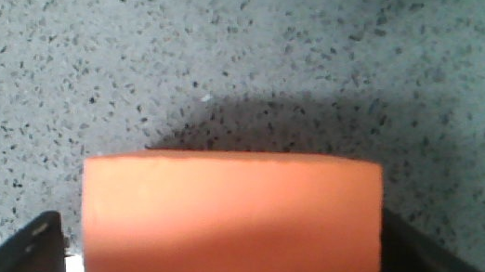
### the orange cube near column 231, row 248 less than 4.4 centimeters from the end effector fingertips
Yes.

